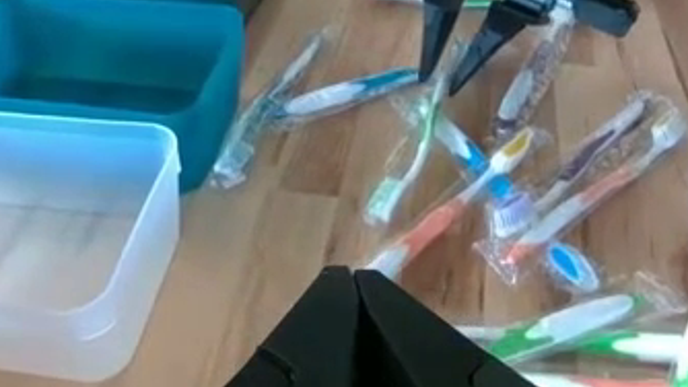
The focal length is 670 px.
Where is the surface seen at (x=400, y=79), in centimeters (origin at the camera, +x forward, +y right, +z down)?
(49.9, 4.1, -8.4)

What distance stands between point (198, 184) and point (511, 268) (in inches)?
7.66

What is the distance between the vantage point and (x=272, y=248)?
1.259 ft

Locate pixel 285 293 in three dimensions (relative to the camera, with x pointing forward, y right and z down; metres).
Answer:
(0.359, -0.032, 0.054)

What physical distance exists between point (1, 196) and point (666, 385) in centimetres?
38.3

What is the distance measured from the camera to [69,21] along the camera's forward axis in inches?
18.73

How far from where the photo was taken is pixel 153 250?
1.097 ft

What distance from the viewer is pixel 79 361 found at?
30.0 cm

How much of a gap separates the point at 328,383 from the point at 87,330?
0.800 feet

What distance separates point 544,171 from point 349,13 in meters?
0.250

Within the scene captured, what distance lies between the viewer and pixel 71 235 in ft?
1.270

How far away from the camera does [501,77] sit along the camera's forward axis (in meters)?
0.513

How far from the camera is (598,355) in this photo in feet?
1.081

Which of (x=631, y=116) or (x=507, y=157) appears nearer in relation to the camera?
(x=507, y=157)

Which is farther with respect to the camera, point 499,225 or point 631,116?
point 631,116

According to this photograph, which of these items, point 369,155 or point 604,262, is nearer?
point 604,262

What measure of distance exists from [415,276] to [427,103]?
15.8 cm

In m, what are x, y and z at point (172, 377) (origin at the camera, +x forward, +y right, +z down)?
(0.319, -0.084, 0.090)

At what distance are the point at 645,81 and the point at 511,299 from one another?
0.246 meters

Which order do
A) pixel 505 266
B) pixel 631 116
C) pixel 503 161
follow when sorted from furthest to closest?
pixel 631 116
pixel 503 161
pixel 505 266

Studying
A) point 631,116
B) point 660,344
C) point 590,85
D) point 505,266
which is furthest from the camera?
point 590,85

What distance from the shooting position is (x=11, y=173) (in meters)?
0.390

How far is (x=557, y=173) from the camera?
0.423 metres
